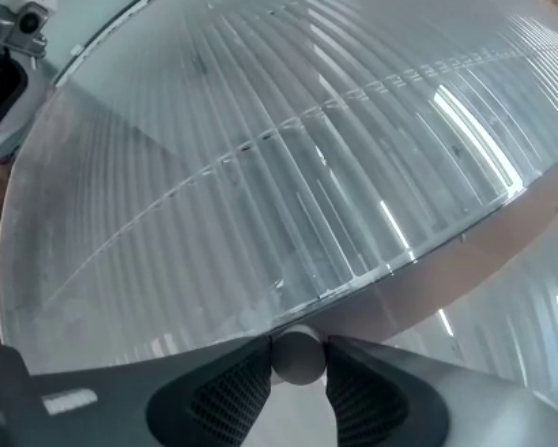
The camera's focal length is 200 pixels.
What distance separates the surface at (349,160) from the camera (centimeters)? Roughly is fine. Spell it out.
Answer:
sixteen centimetres
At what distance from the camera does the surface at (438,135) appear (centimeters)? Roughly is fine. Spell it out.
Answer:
fourteen centimetres
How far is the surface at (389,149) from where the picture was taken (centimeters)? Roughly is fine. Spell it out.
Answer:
fifteen centimetres
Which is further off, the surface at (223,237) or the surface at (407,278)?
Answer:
the surface at (223,237)
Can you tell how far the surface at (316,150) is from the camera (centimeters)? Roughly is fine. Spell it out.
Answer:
sixteen centimetres
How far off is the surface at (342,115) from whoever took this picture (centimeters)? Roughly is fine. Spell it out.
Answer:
seventeen centimetres
